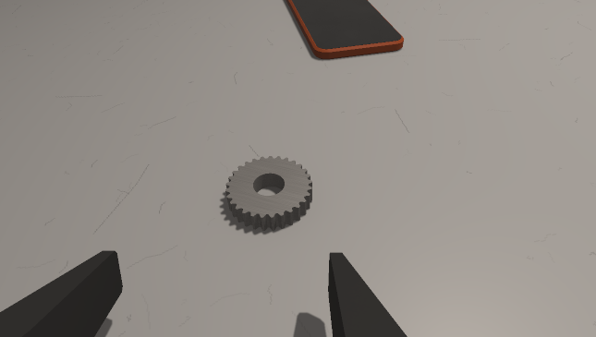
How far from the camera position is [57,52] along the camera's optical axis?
12.25 inches

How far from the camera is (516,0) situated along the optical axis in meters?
0.36

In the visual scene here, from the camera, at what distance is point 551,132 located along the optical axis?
0.714 feet

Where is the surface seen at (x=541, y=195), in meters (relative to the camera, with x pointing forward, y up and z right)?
(0.183, -0.013, 0.116)

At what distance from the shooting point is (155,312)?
14.3cm

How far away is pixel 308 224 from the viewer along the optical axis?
6.79 inches

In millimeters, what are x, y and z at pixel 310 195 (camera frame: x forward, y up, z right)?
(179, -13, 6)

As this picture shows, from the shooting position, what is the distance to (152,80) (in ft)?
0.89

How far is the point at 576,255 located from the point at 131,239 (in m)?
0.19

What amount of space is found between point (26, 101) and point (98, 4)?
0.606 feet

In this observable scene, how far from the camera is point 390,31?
0.992 feet

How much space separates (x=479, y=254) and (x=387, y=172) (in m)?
0.06

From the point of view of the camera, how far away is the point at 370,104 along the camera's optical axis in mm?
243

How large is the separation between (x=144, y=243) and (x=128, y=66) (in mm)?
177

